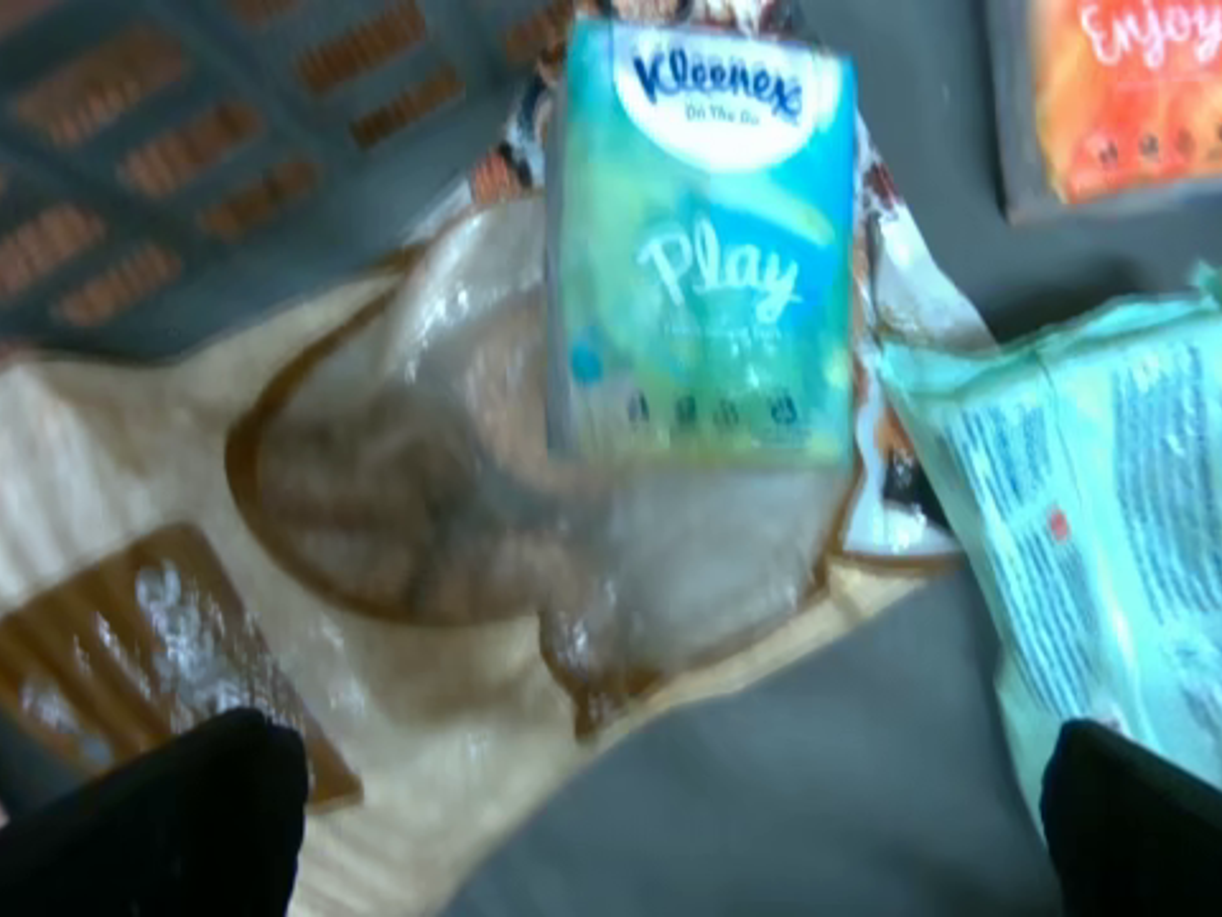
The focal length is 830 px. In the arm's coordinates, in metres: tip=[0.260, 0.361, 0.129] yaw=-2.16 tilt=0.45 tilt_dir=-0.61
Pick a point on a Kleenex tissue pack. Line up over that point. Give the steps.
Kleenex tissue pack: pixel (706, 154)
Going straight down, the gripper lands at: (665, 615)
Error right in the picture ~ 0.006 m
Error up in the picture ~ 0.085 m
Picture right, in the arm's axes = (cos(yaw), sin(yaw)) = (cos(-2.16), sin(-2.16)) = (-0.556, -0.831)
Picture up, in the arm's axes = (-sin(yaw), cos(yaw)) = (0.831, -0.556)
Move = error right * picture right + error up * picture up = 0.006 * (-0.556, -0.831) + 0.085 * (0.831, -0.556) = (0.067, -0.052) m
Goal = tip + move = (0.260, 0.361) + (0.067, -0.052) = (0.327, 0.309) m
Distance to move = sqrt(0.067**2 + (-0.052)**2) = 0.085 m
Lined up before moving (within 0.02 m)? 0.085 >= 0.02, so no
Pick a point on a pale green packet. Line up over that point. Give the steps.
Pale green packet: pixel (1085, 431)
Going straight down, the gripper lands at: (665, 615)
Error right in the picture ~ 0.085 m
Error up in the picture ~ 0.040 m
Picture right, in the arm's axes = (cos(yaw), sin(yaw)) = (cos(-2.16), sin(-2.16)) = (-0.556, -0.831)
Picture up, in the arm's axes = (-sin(yaw), cos(yaw)) = (0.831, -0.556)
Move = error right * picture right + error up * picture up = 0.085 * (-0.556, -0.831) + 0.040 * (0.831, -0.556) = (-0.014, -0.093) m
Goal = tip + move = (0.260, 0.361) + (-0.014, -0.093) = (0.246, 0.268) m
Distance to move = sqrt((-0.014)**2 + (-0.093)**2) = 0.094 m
Lined up before moving (within 0.02 m)? 0.094 >= 0.02, so no
